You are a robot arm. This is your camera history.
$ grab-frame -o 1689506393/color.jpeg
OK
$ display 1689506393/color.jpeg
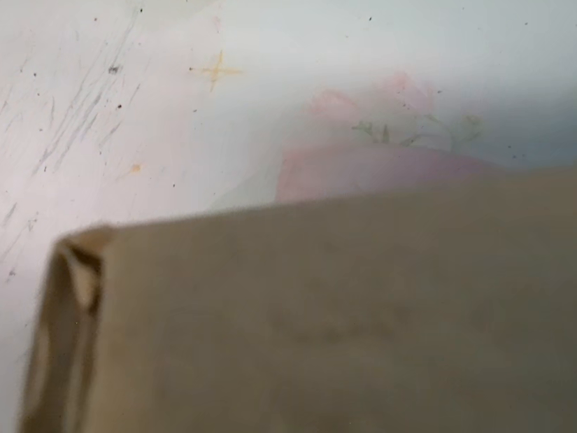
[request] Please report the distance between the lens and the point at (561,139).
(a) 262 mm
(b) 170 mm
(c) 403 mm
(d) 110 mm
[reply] a
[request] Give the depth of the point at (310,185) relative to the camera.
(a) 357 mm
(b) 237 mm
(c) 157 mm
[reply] b
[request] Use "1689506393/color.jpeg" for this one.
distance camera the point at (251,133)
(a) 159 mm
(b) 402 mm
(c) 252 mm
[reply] c
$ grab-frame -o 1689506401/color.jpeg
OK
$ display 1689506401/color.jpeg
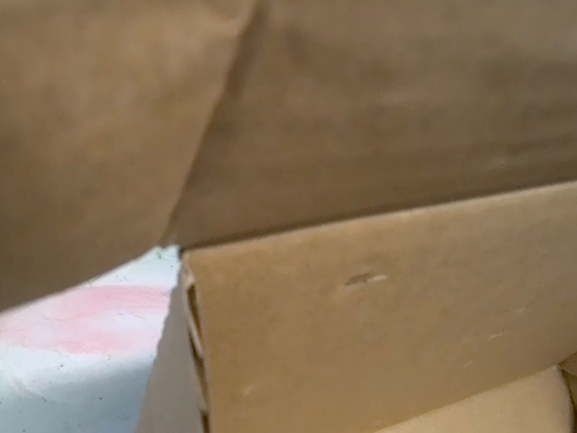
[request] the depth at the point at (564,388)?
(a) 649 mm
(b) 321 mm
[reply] b
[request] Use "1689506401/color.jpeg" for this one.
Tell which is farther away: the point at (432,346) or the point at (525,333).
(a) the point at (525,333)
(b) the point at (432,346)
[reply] a
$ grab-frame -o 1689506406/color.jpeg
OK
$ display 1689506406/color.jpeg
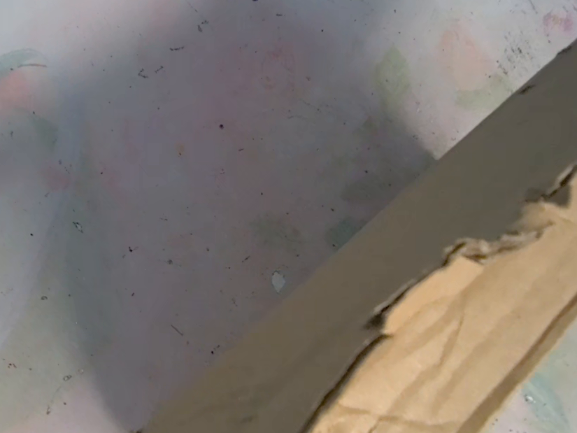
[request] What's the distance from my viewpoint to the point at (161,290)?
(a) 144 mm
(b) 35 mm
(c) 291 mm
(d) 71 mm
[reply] c
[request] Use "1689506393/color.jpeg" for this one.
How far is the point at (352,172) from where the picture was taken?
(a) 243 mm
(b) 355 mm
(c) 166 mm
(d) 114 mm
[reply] a
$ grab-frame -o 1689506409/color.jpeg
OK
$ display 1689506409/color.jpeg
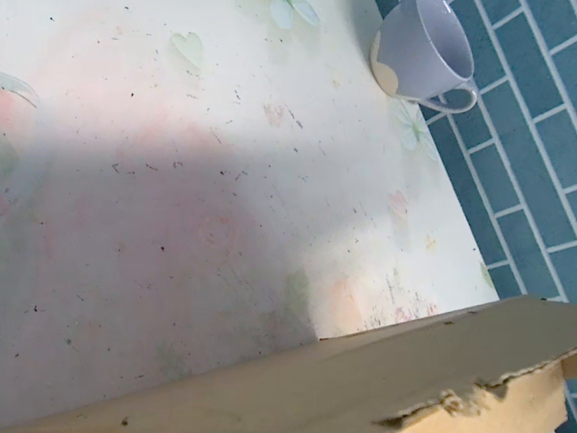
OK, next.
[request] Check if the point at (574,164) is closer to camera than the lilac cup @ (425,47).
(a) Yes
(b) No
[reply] b
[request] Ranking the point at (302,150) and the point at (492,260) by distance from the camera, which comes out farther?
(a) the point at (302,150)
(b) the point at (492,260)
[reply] b
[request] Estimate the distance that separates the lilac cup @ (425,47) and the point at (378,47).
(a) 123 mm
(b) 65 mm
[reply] b
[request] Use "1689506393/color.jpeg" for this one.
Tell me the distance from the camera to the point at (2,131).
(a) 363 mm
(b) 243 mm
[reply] b
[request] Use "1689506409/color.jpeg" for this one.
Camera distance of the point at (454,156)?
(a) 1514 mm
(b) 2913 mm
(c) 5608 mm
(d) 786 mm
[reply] d
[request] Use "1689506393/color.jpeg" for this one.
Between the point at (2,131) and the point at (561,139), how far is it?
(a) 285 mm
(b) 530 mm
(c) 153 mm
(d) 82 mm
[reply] a
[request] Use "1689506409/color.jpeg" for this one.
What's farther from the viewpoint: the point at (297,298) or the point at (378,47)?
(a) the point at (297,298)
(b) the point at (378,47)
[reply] b
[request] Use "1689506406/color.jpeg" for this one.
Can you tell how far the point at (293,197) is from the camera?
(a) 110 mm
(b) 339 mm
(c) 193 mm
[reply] b
